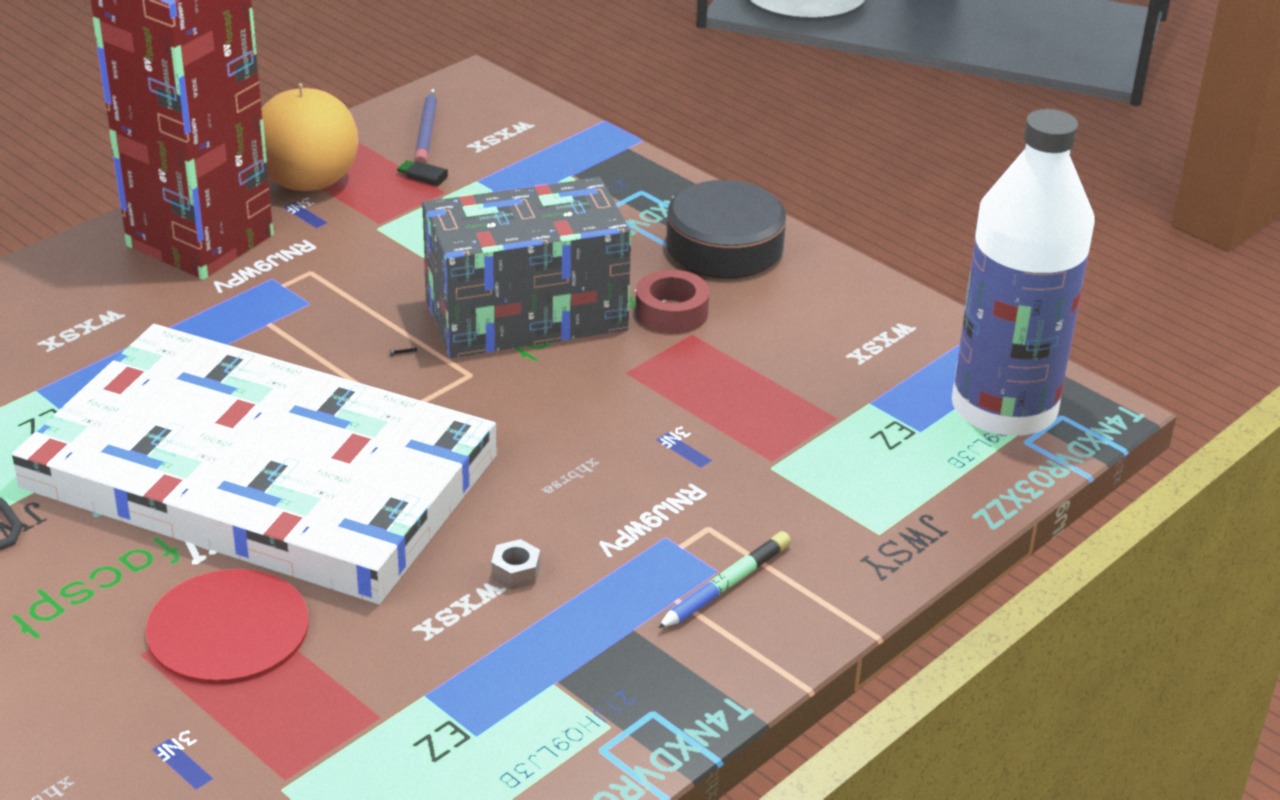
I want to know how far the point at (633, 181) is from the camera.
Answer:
Approximately 1.56m.
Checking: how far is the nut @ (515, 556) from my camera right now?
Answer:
Approximately 1.21m.
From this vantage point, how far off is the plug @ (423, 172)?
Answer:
Approximately 1.54m.
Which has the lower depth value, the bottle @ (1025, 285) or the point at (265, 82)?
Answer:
The bottle @ (1025, 285).
